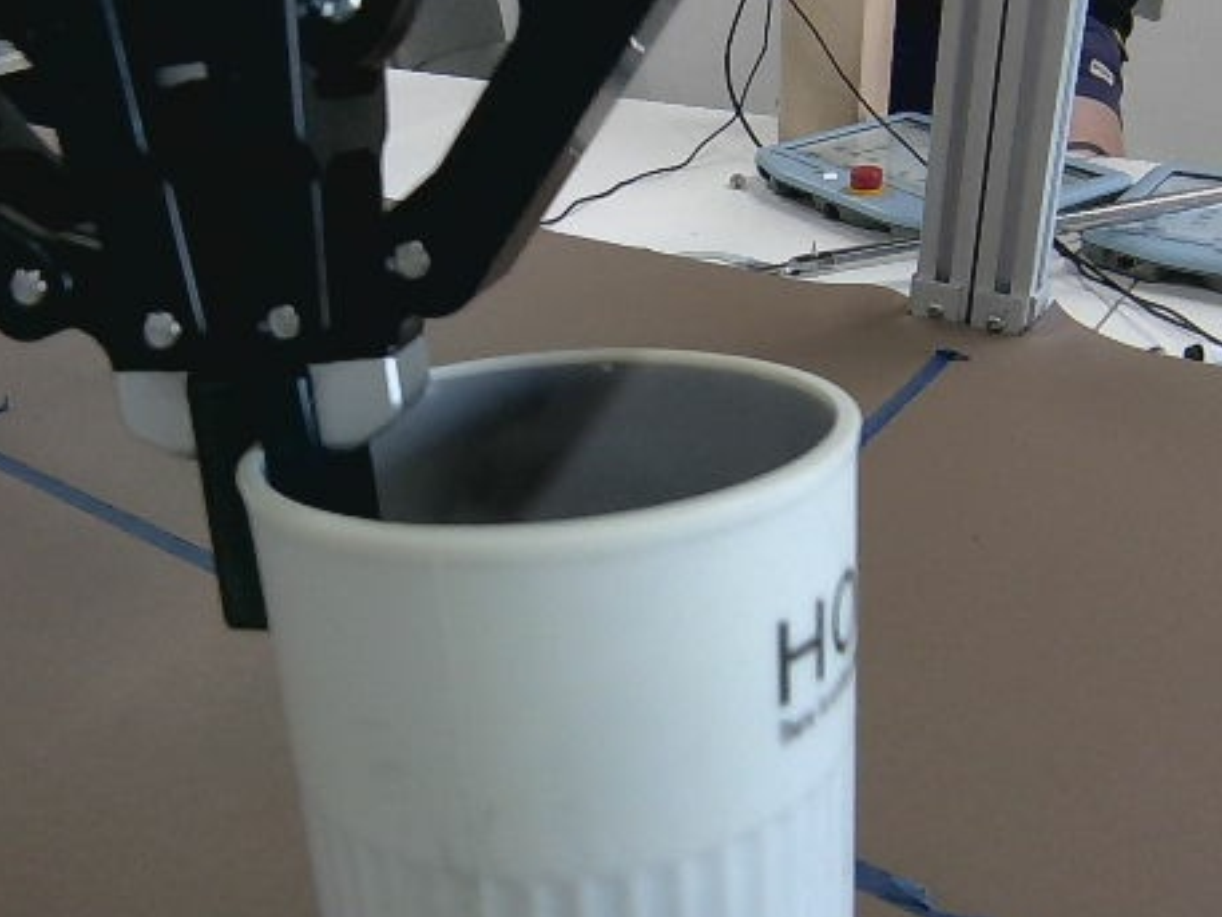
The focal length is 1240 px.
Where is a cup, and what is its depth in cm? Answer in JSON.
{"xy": [568, 677], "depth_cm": 15.7}
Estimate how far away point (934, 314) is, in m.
0.68
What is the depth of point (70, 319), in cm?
18.5
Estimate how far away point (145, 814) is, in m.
0.39
